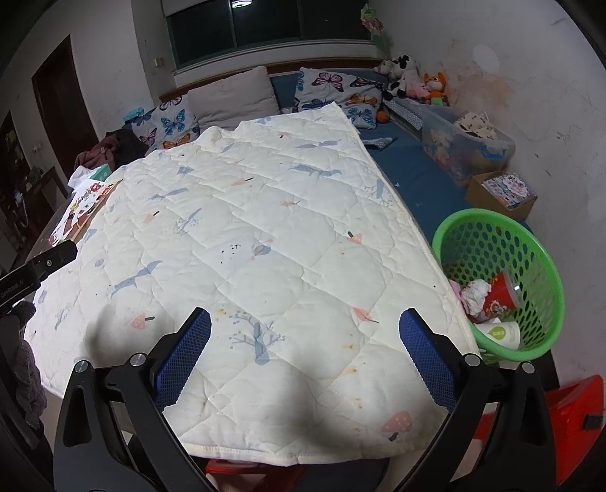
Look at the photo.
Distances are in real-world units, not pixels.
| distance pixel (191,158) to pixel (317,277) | 45.5 centimetres |
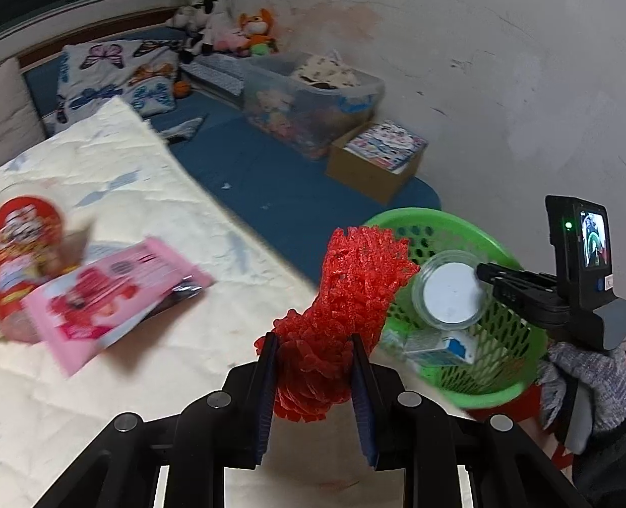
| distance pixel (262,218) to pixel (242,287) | 51.7 centimetres |
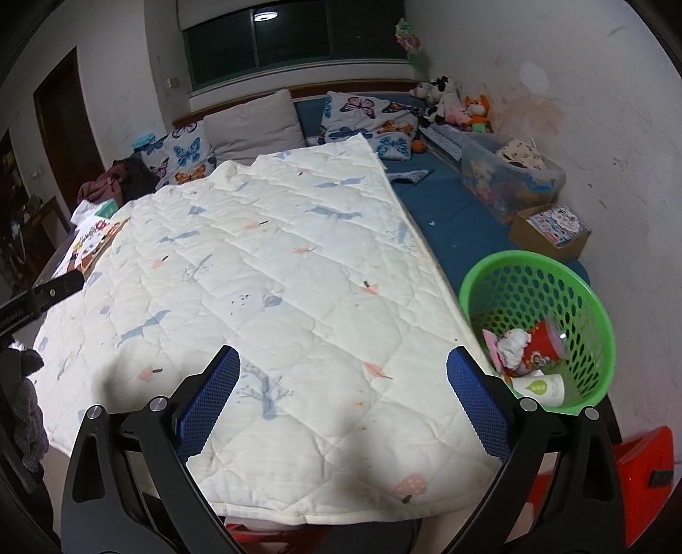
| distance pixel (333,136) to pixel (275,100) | 43.2 centimetres |
